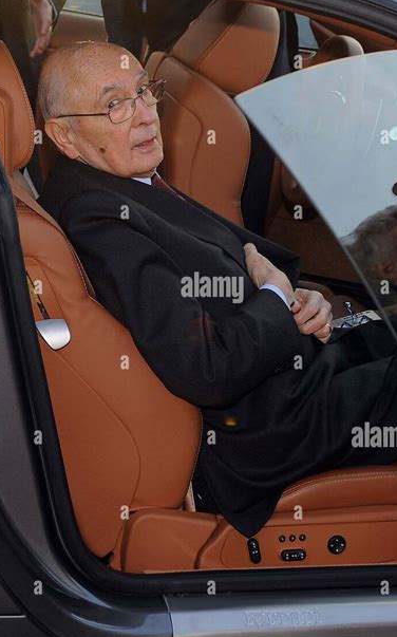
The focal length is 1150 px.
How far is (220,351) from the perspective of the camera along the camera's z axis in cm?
204

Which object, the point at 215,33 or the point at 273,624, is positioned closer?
the point at 273,624

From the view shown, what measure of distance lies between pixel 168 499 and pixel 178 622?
0.27 m

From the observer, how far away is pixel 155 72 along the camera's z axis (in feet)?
10.5

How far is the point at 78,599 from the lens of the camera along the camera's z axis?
1941 millimetres

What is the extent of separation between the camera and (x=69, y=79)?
7.37 feet

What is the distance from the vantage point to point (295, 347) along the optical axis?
84.6 inches

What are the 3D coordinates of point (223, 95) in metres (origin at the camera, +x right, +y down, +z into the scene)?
(0.07, -0.60, 3.10)

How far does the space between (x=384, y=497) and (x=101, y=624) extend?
61cm

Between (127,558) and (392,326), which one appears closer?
(392,326)

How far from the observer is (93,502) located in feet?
6.79

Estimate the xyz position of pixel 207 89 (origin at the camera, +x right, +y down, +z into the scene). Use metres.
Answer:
(0.02, -0.61, 3.07)

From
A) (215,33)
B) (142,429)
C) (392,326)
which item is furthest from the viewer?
(215,33)

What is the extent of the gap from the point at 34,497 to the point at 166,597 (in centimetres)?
30

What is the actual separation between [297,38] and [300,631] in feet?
6.76

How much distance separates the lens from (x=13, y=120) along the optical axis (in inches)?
78.2

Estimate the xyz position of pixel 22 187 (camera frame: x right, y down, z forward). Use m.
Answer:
(-0.32, -0.24, 2.07)

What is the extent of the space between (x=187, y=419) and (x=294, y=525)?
0.28m

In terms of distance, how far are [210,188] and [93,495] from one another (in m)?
1.25

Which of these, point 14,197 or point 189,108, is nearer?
point 14,197

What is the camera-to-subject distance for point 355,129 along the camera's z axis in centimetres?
182

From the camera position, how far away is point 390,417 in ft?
7.40

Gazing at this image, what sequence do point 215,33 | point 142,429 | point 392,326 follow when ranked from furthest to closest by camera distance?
point 215,33
point 142,429
point 392,326
